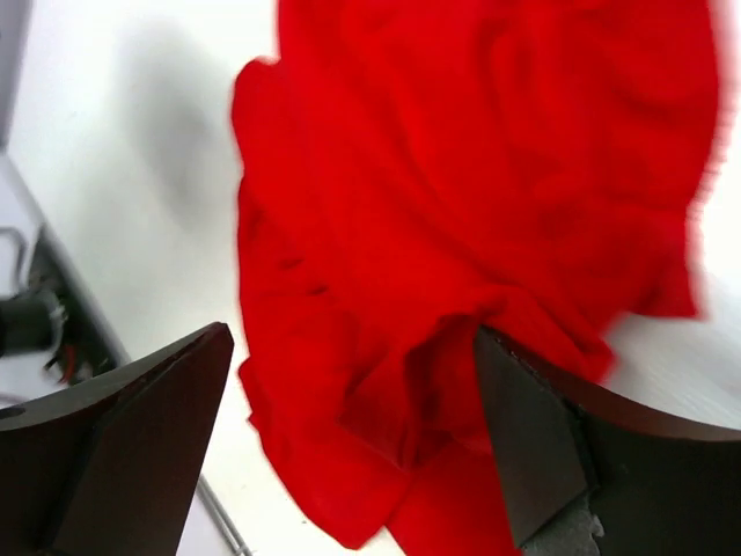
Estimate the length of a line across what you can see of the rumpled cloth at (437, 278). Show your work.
True size: about 24.0 cm
Opposite edges: (239, 278), (690, 278)
Size in pixels = 690 - 239 = 451 px
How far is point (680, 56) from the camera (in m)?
0.165
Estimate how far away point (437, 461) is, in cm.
23.0
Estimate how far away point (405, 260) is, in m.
0.215
